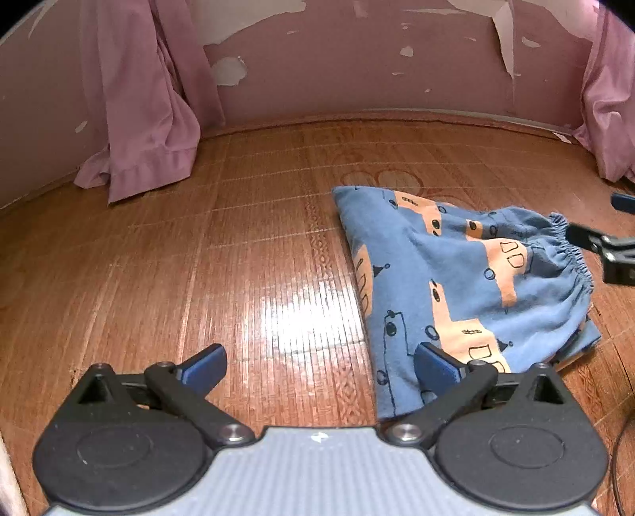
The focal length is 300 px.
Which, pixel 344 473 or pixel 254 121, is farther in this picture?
pixel 254 121

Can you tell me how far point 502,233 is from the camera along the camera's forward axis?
0.215m

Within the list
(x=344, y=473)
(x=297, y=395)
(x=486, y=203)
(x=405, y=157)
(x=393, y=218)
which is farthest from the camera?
(x=405, y=157)

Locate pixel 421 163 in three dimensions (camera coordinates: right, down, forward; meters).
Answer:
(0.136, -0.143, 0.357)

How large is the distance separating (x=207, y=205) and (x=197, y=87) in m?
0.268

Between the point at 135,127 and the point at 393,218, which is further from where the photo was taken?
the point at 135,127

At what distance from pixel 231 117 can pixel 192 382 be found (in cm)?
53.4

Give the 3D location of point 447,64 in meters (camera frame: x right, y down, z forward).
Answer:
(0.267, -0.430, 0.458)

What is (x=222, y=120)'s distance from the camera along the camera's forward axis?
461 mm

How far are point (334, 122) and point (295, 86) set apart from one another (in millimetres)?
119

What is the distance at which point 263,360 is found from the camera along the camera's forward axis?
180 mm

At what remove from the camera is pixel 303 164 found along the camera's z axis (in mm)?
349

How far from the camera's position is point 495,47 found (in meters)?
0.413

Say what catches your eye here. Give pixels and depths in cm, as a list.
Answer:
- reddish woven-pattern floor (237, 257): 24.2 cm

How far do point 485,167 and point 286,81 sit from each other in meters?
0.380

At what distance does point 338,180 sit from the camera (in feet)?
1.059

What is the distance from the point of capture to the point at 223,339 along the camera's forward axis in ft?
0.623

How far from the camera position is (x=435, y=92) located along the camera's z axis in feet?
1.657
